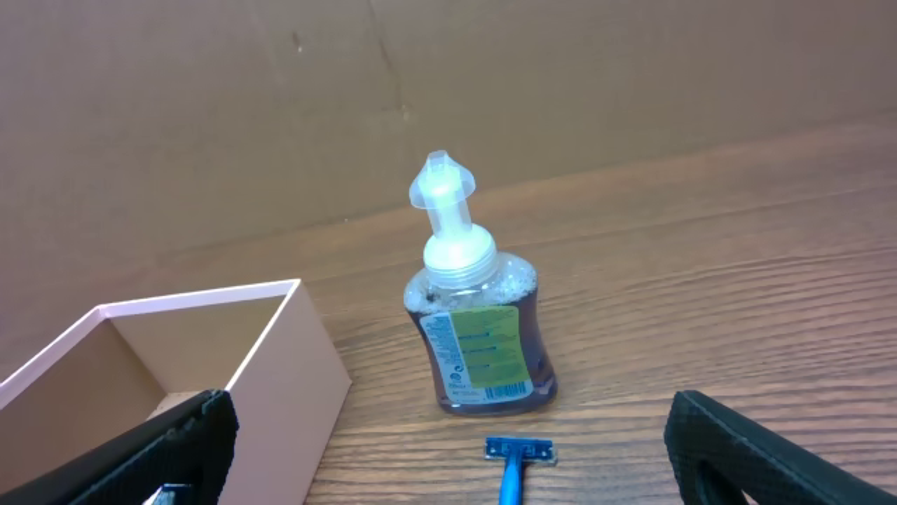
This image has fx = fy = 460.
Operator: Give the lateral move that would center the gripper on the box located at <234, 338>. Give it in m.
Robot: 0.166 m left
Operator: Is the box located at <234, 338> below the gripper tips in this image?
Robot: no
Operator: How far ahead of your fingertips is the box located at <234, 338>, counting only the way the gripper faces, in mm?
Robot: approximately 222 mm
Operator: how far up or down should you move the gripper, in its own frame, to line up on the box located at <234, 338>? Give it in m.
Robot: 0.140 m down
